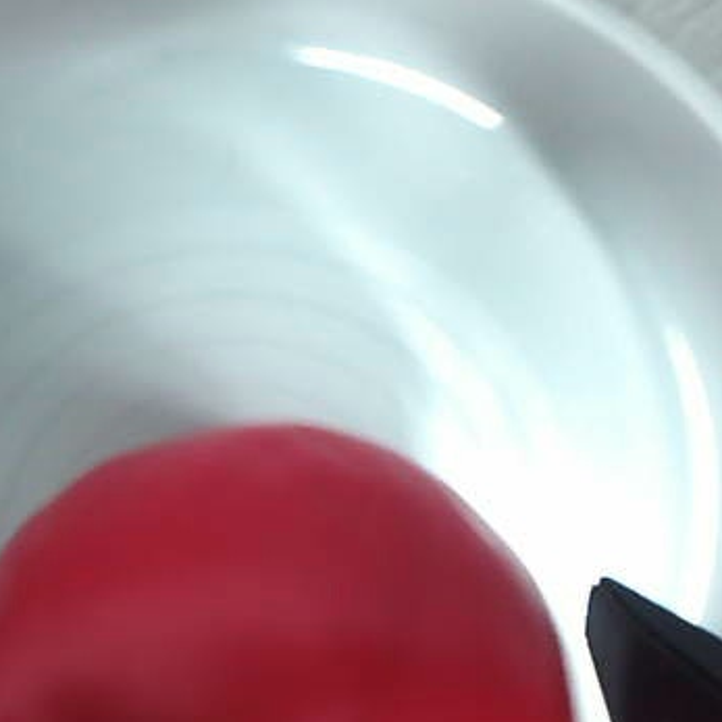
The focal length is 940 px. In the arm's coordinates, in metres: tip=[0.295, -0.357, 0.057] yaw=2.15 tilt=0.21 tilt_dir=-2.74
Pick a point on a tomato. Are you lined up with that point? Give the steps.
Tomato: at (248, 664)
Spot straight below the gripper: (249, 610)
Offset right in the image ≈ -0.002 m
Offset up in the image ≈ 0.008 m (measured in the arm's xy plane; from this camera angle, the point appears below the landing spot)
Image right, in the arm's axes = (cos(yaw), sin(yaw)) = (cos(2.15), sin(2.15)) = (-0.547, 0.837)
Image up, in the arm's axes = (-sin(yaw), cos(yaw)) = (-0.837, -0.547)
Move = offset right × image right + offset up × image up = -0.002 × (-0.547, 0.837) + 0.008 × (-0.837, -0.547) = (-0.006, -0.006) m
Target = tip + move = (0.295, -0.357) + (-0.006, -0.006) = (0.289, -0.363) m
Distance to move = √((-0.006)² + (-0.006)²) = 0.008 m
Lined up (within 0.02 m)? 0.008 < 0.02, so yes
